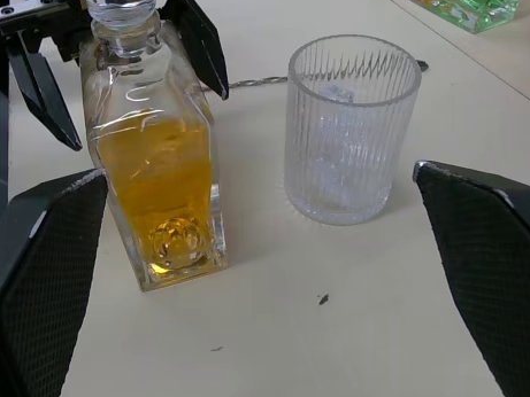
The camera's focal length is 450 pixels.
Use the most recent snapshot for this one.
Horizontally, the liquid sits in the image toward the left.
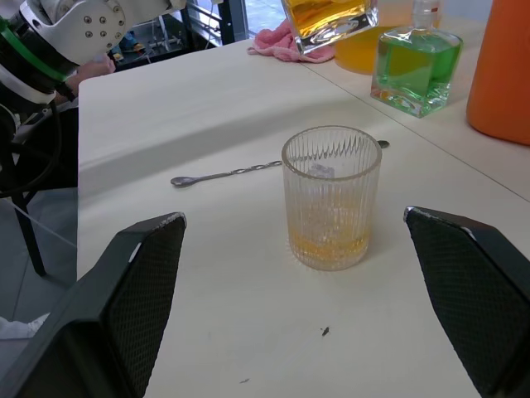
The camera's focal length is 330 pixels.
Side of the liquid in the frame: right.
